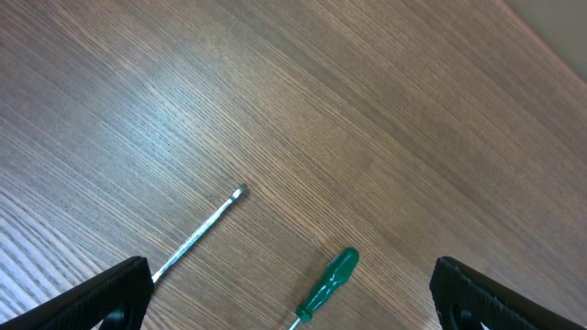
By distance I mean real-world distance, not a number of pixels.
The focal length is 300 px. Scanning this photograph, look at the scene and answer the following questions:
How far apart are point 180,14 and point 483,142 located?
13.51 inches

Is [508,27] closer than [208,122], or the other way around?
[208,122]

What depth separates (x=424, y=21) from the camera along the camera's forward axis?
1.117ft

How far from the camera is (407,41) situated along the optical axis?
330mm

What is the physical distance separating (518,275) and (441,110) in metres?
0.193

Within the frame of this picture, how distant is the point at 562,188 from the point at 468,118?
0.144 m

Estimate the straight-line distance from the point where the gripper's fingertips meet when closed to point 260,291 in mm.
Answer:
174

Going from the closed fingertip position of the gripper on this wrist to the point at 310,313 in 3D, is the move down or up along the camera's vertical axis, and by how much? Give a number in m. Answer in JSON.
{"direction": "down", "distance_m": 0.090}

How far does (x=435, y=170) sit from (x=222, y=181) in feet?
0.707

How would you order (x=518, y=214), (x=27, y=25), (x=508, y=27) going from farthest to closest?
(x=508, y=27) > (x=518, y=214) > (x=27, y=25)

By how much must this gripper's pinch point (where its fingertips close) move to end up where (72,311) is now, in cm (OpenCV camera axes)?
(-4.6, -0.3, -3.2)

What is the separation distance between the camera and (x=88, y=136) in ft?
0.792

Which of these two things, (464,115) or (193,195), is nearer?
(193,195)

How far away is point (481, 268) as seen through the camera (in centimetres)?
30.3

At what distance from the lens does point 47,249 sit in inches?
8.72

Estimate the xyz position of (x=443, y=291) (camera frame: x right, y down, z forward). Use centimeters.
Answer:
(4.5, 3.8, 8.9)

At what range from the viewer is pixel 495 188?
1.061 ft

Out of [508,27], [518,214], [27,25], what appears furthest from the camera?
[508,27]

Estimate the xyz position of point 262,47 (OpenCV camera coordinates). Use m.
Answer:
(-0.031, -0.116, 0.290)

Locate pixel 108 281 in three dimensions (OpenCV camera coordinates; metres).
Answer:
(-0.047, 0.029, 0.074)

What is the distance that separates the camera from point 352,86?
30.4 centimetres

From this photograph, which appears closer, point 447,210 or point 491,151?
point 447,210

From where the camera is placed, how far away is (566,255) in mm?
330

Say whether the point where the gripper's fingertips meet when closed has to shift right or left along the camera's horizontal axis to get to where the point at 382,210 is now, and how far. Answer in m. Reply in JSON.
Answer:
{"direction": "right", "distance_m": 0.086}

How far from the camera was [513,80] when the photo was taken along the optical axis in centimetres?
35.6

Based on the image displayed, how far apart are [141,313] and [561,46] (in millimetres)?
524

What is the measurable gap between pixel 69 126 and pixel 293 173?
0.190 m
